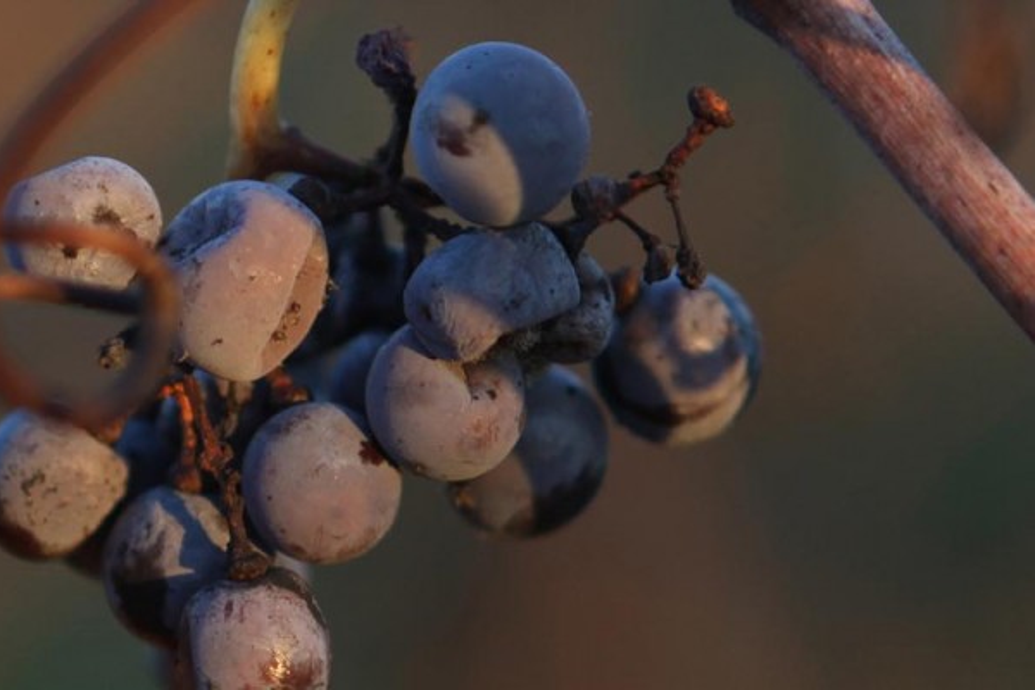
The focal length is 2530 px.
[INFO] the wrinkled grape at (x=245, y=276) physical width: 10 mm.
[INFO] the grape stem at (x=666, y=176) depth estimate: 170 mm.
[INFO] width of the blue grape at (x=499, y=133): 13 mm.
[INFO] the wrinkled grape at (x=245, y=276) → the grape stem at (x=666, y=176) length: 29 mm.
